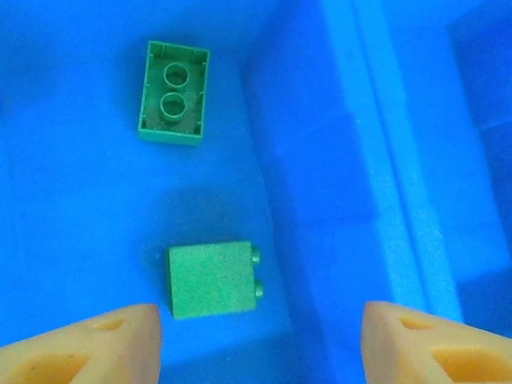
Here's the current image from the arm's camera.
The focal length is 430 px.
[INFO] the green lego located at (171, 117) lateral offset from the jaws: left 4.3 cm
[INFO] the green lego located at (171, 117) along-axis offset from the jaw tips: 13.3 cm
